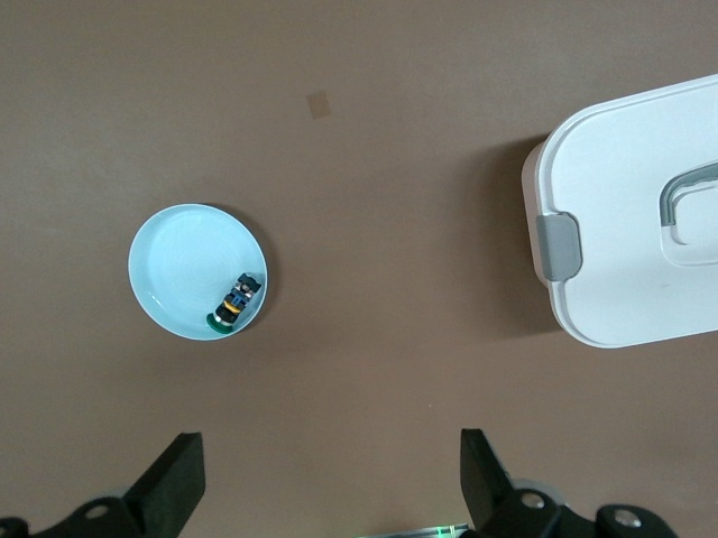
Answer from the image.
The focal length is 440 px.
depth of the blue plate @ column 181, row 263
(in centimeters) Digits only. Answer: 58.6
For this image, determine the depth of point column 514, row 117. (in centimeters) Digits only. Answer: 52.7
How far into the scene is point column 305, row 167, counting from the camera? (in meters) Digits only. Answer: 0.550
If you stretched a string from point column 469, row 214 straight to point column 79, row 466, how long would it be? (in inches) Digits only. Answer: 27.5
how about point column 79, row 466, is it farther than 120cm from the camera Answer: No
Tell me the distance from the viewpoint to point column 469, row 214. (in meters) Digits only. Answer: 0.557
